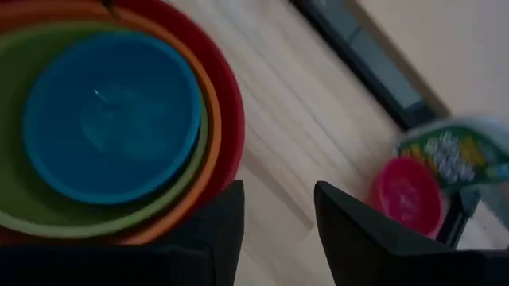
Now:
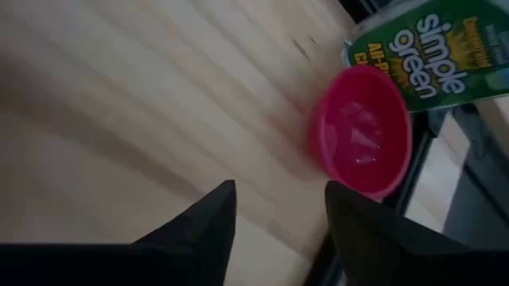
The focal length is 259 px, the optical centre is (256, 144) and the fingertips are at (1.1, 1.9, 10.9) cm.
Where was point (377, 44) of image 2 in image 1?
[416, 146]
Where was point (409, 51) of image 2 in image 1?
[436, 151]
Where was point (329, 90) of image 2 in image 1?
[384, 171]
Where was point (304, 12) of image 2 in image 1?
[368, 122]
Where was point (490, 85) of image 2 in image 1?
[488, 175]
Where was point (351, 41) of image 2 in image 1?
[399, 143]
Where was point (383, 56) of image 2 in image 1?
[420, 152]
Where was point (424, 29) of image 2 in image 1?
[444, 139]
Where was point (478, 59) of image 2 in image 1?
[477, 159]
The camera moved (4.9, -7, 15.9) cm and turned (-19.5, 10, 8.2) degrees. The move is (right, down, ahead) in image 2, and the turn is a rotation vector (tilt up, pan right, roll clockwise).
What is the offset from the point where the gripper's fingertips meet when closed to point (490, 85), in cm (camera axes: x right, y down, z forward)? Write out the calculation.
Match in image 1: (488, 175)
Lens distortion: small
Corrected for the turn = (488, 175) rotated by (19.5, -10, -8.2) degrees = (419, 60)
Shift in x = 419 - 490 = -71 px
Pixels from centre = 419 - 256 = 163 px
Depth = (focal length · move right - pixels from centre · move ahead) / shift = (259 · 4.9 - 163 · 15.9) / (-71) = (1269.1 - 2591.7) / (-71) = -1322.6 / (-71) = 18.6 cm
Right of the camera ≈ 17.1 cm
Down from the camera ≈ -4.3 cm
From the fingertips = (right, down, depth) - fingertips = (17.1, -4.3, 18.6) - (1.1, 1.9, 10.9) = (16.0, -6.2, 7.7) cm
Between the fingers? no
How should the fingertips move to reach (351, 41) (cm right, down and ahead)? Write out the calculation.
Match in image 1: (399, 143)
Lens distortion: small
Corrected for the turn = (399, 143) rotated by (19.5, -10, -8.2) degrees = (345, 37)
Shift in x = 345 - 351 = -6 px, too small to triangulate
Depth ≈ 25.8 cm
Right of the camera = (x - centre x) · depth / focal length = (351 - 256) · 25.8 / 259 = 9.5 cm
Down from the camera = (y - centre y) · depth / focal length = (41 - 144) · 25.8 / 259 = -10.3 cm
From the fingertips = (right, down, depth) - fingertips = (9.5, -10.3, 25.8) - (1.1, 1.9, 10.9) = (8.4, -12.2, 14.9) cm
Between the fingers? no
